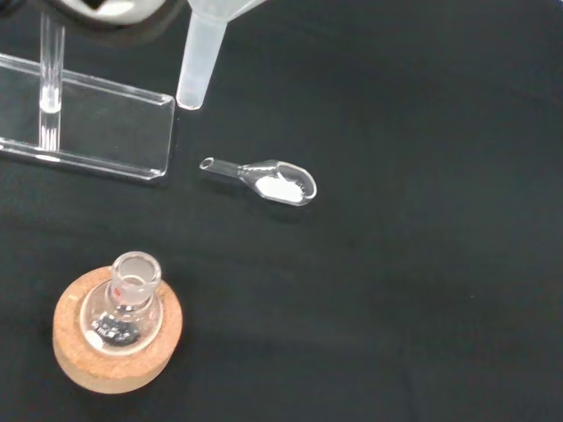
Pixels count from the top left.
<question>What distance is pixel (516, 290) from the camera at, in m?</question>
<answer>About 0.53 m</answer>
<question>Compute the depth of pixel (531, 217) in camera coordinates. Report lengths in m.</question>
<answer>About 0.61 m</answer>
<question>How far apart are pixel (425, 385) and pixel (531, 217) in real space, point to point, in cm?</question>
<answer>About 27 cm</answer>
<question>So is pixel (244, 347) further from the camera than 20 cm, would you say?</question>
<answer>Yes</answer>
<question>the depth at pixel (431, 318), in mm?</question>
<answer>About 478 mm</answer>
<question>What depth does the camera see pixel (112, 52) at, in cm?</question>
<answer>About 53 cm</answer>
